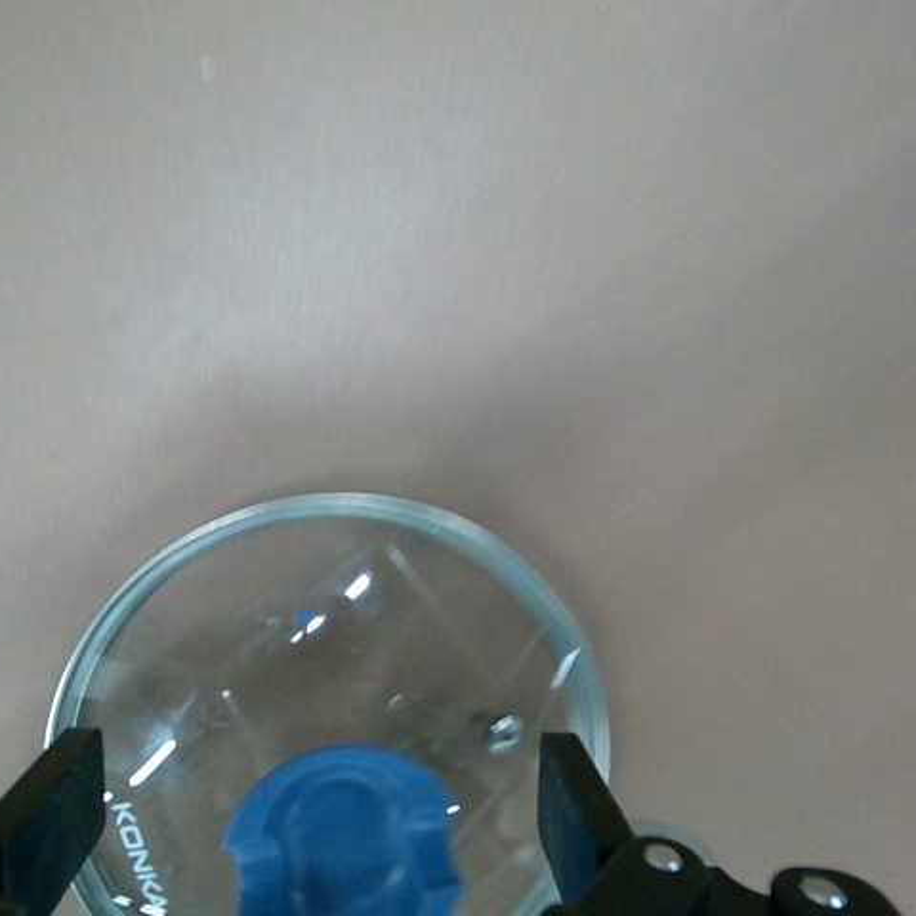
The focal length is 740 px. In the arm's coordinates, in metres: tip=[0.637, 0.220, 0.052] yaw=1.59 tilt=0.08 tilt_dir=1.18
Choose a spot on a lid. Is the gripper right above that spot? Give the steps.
Lid: pixel (325, 621)
Going straight down, the gripper lands at: (323, 650)
Error right in the image ~ 0.001 m
Error up in the image ~ 0.008 m
Image right, in the arm's axes = (cos(yaw), sin(yaw)) = (cos(1.59), sin(1.59)) = (-0.019, 1.000)
Image up, in the arm's axes = (-sin(yaw), cos(yaw)) = (-1.000, -0.019)
Move = error right * image right + error up * image up = 0.001 * (-0.019, 1.000) + 0.008 * (-1.000, -0.019) = (-0.008, 0.001) m
Target = tip + move = (0.637, 0.220) + (-0.008, 0.001) = (0.629, 0.221) m
Length of the move = sqrt((-0.008)**2 + 0.001**2) = 0.008 m
Lined up (within 0.02 m)? 0.008 < 0.02, so yes
